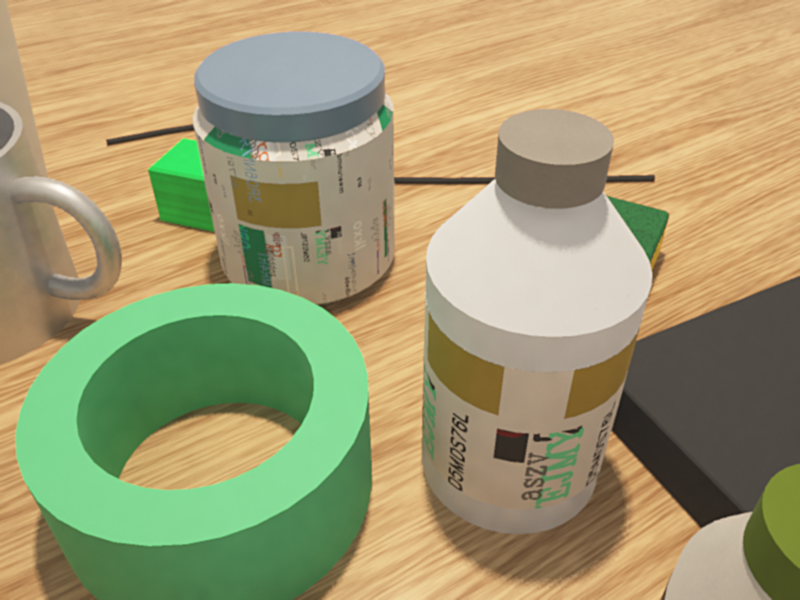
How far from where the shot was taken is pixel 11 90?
367mm

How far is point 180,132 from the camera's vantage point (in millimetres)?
479

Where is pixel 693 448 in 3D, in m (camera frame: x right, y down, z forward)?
(0.101, 0.051, 0.259)

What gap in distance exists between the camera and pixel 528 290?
20.0cm

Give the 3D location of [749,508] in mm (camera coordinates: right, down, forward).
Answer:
(111, 66, 241)

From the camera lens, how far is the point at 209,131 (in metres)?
0.307

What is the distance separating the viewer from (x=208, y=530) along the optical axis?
208 mm

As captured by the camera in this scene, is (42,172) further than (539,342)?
Yes

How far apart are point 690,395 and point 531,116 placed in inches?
5.18

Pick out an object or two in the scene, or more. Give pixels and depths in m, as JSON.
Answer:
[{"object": "mug", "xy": [43, 247], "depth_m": 0.320}, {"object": "bottle", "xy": [529, 329], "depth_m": 0.200}]

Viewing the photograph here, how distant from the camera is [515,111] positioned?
1.643 feet

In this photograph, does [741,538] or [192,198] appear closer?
[741,538]

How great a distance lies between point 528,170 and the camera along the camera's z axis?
0.626 ft

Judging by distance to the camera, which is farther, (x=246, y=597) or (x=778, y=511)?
(x=246, y=597)

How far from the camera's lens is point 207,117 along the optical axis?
0.304 metres

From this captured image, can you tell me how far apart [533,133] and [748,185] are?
0.935ft

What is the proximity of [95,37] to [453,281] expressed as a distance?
50.7 cm

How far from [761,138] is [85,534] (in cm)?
44.2
